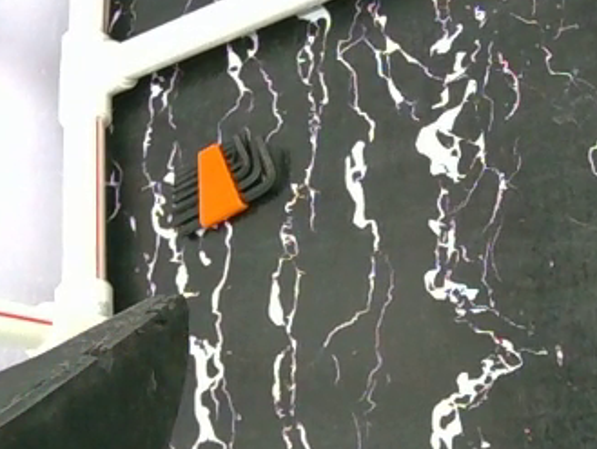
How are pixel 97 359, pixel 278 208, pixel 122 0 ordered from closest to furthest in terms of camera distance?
1. pixel 97 359
2. pixel 278 208
3. pixel 122 0

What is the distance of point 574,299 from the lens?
362 mm

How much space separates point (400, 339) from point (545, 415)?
87mm

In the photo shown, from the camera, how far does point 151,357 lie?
138mm

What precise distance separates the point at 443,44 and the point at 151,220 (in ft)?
0.729

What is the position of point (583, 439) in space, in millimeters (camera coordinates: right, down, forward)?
(130, 98, 343)

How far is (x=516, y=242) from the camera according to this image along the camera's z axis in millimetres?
386

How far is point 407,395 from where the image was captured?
399mm

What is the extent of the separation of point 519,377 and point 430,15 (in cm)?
21.5

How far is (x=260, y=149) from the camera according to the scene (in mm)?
483

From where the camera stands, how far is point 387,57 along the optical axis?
0.463 m

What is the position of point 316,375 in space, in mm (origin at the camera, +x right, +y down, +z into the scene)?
(11, 82, 432)

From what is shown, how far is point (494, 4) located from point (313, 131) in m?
0.130

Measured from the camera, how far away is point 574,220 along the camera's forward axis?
1.222ft

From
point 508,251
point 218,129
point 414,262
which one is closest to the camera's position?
point 508,251

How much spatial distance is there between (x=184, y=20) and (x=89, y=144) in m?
0.104

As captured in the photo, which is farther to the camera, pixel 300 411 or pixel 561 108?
pixel 300 411

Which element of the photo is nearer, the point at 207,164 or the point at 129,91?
the point at 207,164

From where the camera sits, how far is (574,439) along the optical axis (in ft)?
1.133

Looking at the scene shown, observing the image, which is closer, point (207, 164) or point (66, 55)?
point (207, 164)

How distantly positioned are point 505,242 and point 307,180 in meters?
0.133

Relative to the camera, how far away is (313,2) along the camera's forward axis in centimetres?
49.3

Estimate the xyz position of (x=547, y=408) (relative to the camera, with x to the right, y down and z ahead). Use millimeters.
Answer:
(117, 86, 356)
